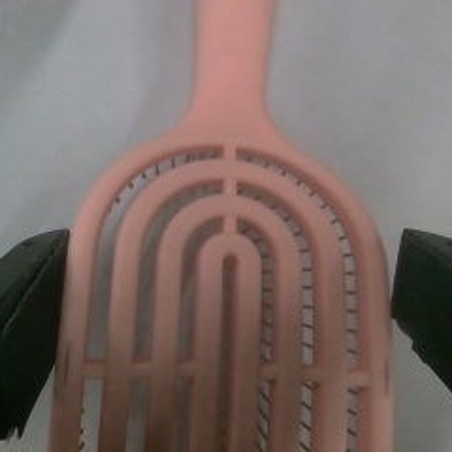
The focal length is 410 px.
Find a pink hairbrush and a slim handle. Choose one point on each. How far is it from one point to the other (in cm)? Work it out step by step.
Pink hairbrush: at (223, 356), depth ≈ 8.4 cm
Slim handle: at (234, 21), depth ≈ 10.0 cm
Gap in the image plane ≈ 7.7 cm
Depth gap = 10.0 - 8.4 = 1.6 cm
Total distance = sqrt(gap in the image plane^2 + depth gap^2) = sqrt(7.7^2 + 1.6^2) = 7.9 cm
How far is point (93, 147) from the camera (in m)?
0.130
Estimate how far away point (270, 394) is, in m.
0.081
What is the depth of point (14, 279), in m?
0.071
